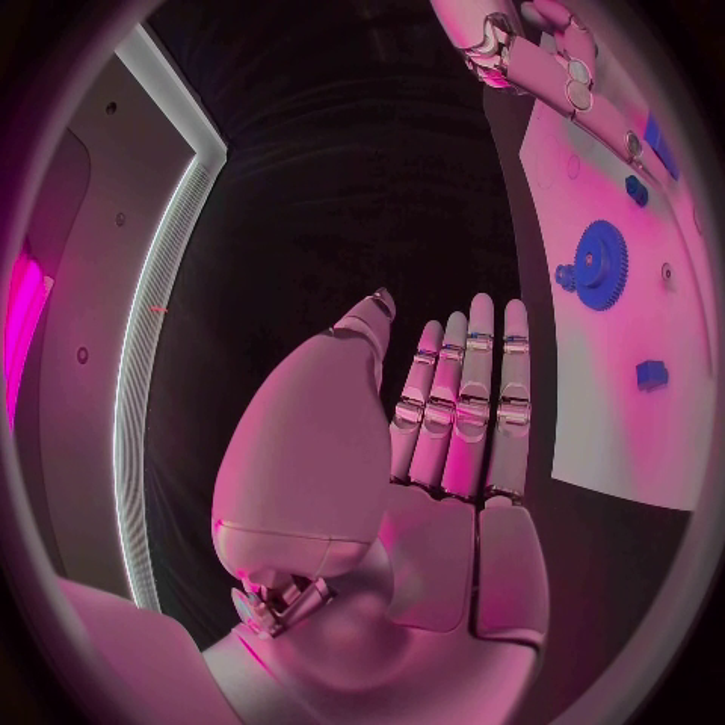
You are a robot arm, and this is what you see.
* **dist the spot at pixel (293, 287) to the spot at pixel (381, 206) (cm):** 37.4
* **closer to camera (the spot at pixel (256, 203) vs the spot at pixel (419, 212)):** spot at pixel (419, 212)
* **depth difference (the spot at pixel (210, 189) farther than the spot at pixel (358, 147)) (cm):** 22.2
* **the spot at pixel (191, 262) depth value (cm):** 83.9
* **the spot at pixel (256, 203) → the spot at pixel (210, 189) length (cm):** 57.9
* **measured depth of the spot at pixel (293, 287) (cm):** 66.2
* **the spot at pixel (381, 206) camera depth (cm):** 63.3
